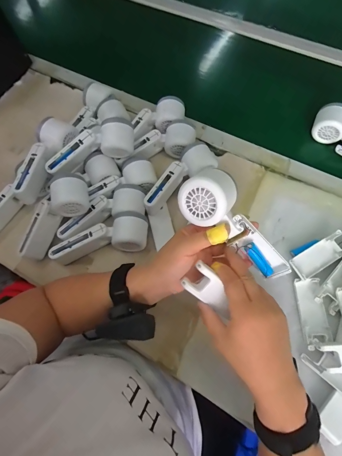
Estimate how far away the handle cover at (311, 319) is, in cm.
40.7
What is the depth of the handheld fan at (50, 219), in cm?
44.2
